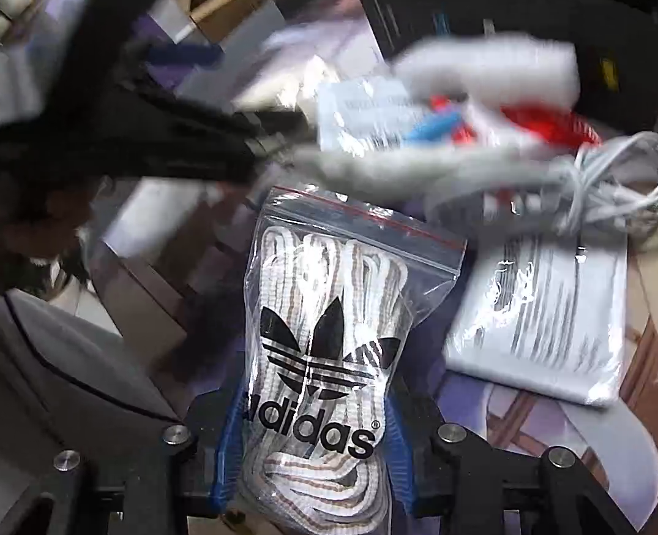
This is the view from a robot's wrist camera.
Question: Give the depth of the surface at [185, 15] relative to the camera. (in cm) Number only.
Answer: 118.7

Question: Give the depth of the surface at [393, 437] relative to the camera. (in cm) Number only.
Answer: 8.5

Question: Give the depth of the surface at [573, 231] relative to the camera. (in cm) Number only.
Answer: 13.8

